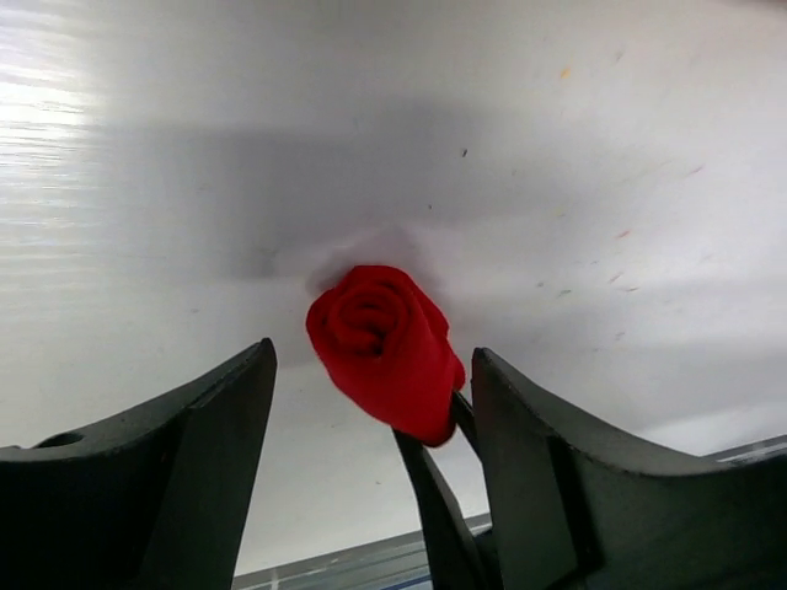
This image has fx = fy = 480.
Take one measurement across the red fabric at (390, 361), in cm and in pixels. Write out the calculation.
Real size ≈ 5.1 cm
Edges: (351, 398), (442, 313)
Size in the image = √((442 − 351)² + (398 − 313)²) = 125 px
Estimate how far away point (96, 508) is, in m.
0.061
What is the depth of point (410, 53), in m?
0.146
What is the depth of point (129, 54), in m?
0.122
